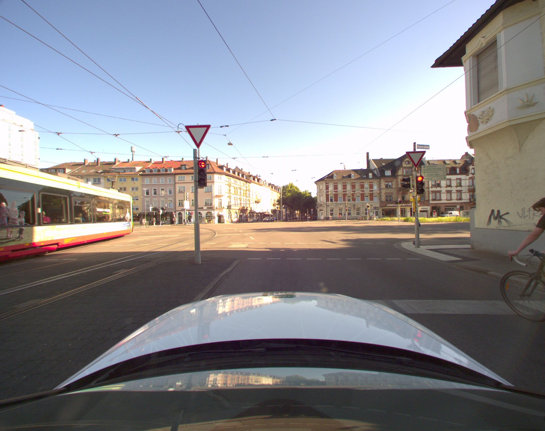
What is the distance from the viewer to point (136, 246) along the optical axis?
34.0 ft

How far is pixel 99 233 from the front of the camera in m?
11.6

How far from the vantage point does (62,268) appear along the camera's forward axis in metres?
5.82

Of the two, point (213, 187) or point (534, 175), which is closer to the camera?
point (534, 175)

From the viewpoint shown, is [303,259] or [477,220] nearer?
[303,259]

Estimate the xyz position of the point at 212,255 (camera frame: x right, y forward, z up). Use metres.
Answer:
(-2.35, 7.55, -1.50)

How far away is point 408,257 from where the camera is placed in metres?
7.14

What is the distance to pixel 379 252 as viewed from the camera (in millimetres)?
8171

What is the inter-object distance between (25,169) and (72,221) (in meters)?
3.09

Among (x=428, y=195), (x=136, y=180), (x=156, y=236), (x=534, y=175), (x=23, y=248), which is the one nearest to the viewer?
(x=534, y=175)

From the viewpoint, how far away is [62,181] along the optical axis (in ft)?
28.9

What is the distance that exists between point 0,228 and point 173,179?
57.3 m

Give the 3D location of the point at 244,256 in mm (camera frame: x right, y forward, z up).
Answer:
(-1145, 7288, -1502)

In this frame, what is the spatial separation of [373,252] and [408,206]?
58.6 m

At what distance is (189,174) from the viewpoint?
5830 centimetres

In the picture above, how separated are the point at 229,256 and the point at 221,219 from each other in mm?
54085

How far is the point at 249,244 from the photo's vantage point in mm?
10373

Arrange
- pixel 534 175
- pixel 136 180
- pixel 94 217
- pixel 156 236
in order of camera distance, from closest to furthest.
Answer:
pixel 534 175 < pixel 94 217 < pixel 156 236 < pixel 136 180

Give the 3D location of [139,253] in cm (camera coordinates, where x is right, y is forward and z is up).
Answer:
(-551, 821, -157)

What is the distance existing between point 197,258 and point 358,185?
5809 cm

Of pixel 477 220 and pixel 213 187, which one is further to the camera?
pixel 213 187

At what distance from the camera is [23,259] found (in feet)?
24.5

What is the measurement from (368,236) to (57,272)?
14.7m
